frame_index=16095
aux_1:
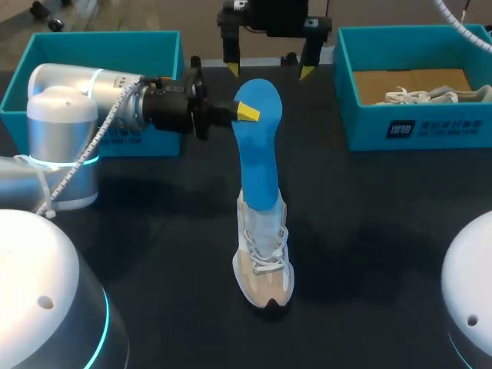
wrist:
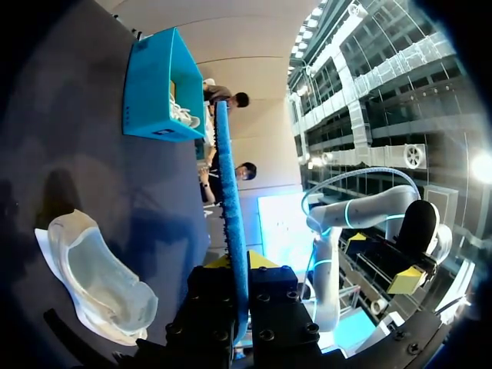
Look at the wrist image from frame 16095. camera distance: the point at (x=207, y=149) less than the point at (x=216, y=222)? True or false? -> True
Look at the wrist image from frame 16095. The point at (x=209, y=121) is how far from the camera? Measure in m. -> 1.72
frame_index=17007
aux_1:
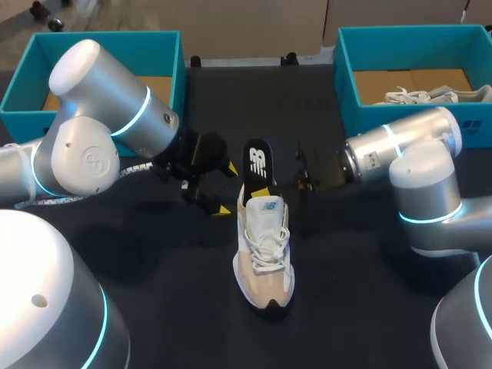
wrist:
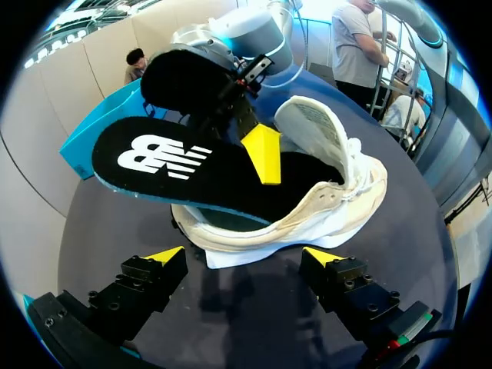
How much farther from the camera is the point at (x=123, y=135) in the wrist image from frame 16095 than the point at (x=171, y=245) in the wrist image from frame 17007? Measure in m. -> 0.10
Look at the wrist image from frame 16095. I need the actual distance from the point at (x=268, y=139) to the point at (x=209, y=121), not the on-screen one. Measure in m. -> 1.02
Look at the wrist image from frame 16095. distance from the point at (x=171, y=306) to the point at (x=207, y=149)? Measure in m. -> 1.64
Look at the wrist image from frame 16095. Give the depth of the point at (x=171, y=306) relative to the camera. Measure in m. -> 0.40
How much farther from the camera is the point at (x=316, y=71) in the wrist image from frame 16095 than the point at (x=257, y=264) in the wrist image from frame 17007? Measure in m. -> 4.39
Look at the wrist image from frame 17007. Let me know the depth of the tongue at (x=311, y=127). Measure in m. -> 0.12
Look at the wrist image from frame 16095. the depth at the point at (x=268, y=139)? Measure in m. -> 2.39
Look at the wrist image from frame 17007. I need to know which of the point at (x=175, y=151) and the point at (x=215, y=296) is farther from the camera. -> point at (x=215, y=296)
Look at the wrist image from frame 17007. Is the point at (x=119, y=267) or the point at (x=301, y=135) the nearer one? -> point at (x=301, y=135)
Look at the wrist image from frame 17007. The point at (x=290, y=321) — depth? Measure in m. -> 0.13
